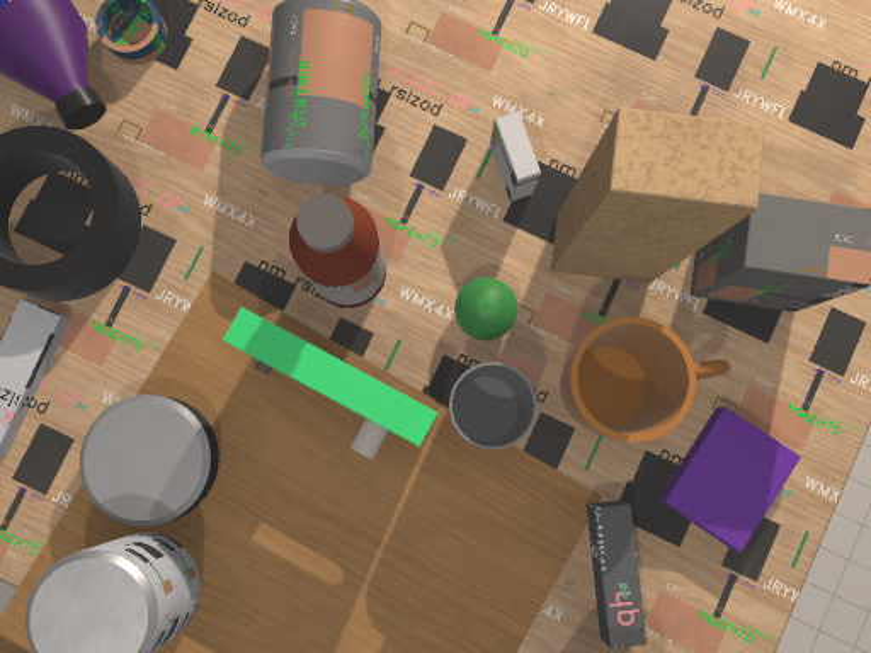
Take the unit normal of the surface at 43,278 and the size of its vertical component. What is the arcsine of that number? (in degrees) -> around 90 deg
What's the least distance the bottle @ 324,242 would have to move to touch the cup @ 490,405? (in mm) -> around 83 mm
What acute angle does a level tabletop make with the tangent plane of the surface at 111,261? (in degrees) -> around 90 deg
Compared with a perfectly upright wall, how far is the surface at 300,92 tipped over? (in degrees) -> around 76 deg
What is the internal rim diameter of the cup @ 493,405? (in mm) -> around 49 mm
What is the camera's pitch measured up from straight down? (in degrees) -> around 7 deg
